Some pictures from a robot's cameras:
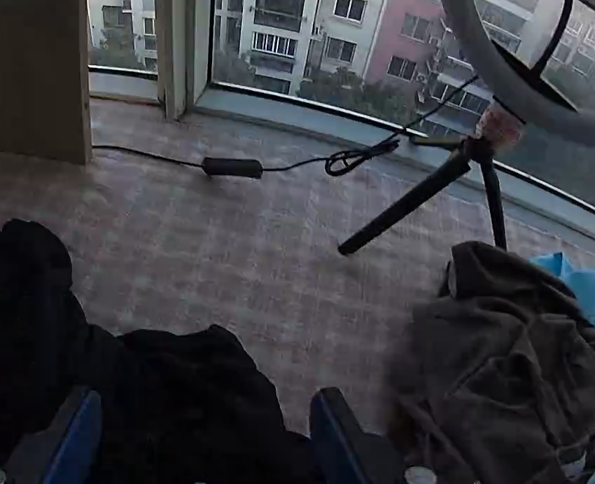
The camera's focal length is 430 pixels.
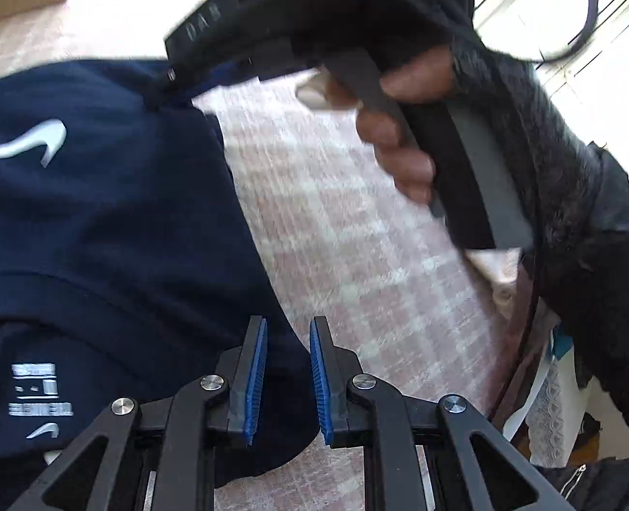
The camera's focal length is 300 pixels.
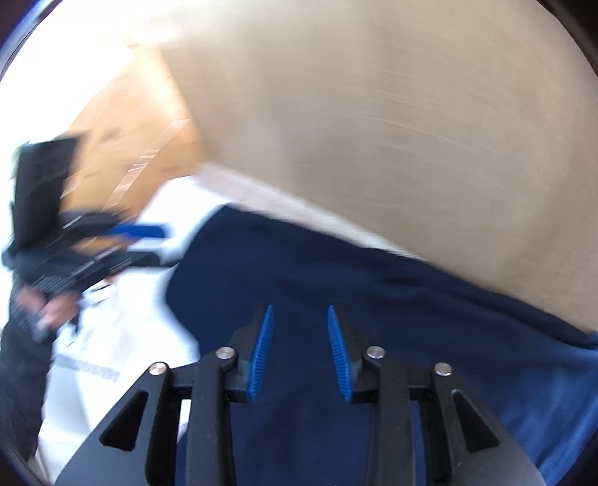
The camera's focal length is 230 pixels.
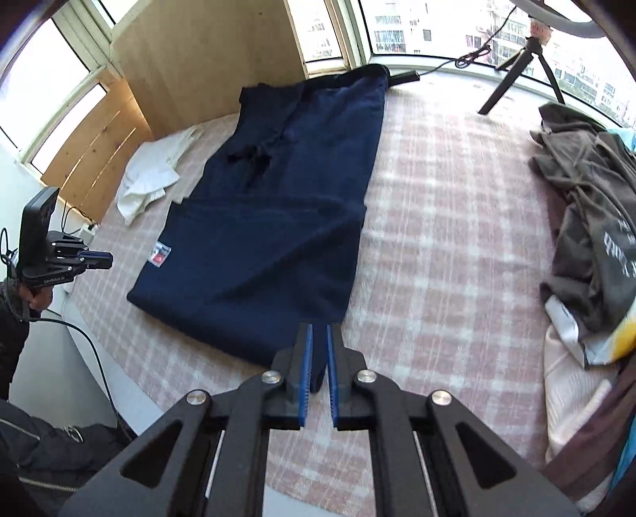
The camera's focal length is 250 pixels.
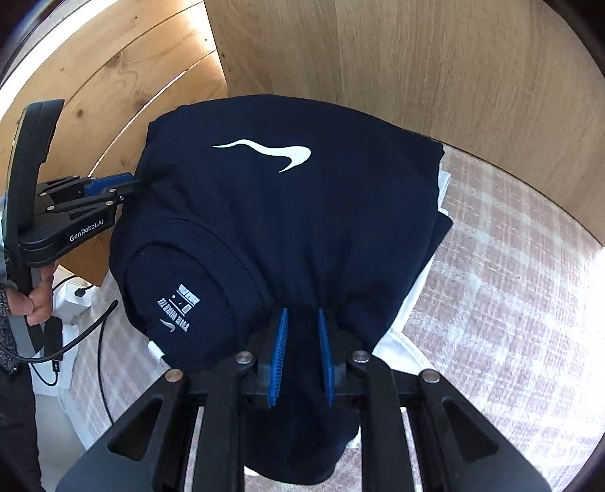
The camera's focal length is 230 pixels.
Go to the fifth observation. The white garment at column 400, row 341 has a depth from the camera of 13.4 centimeters.
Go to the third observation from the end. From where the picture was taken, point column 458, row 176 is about 15.6 centimeters away.
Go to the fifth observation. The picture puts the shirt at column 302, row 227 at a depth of 13.9 centimeters.
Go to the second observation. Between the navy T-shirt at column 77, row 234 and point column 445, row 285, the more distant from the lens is point column 445, row 285.
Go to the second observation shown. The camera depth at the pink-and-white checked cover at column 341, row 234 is 20.1 centimeters.
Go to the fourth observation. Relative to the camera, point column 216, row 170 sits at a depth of 33.4 centimeters.
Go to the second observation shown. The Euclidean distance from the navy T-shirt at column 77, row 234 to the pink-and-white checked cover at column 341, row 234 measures 15.8 centimeters.
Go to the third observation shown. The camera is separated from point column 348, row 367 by 6.7 centimeters.
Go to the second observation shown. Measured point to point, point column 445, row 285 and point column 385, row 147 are 15.4 centimeters apart.
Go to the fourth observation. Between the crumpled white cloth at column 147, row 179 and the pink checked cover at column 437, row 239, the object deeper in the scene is the crumpled white cloth.
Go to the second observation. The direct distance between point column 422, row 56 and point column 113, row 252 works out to 14.8 centimeters.
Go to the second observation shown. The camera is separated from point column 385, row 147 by 12.2 centimeters.
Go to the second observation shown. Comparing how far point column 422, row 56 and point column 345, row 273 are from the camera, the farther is point column 345, row 273.
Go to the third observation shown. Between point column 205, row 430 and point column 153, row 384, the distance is 2.8 centimeters.
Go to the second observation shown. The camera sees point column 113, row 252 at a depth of 10.3 centimeters.
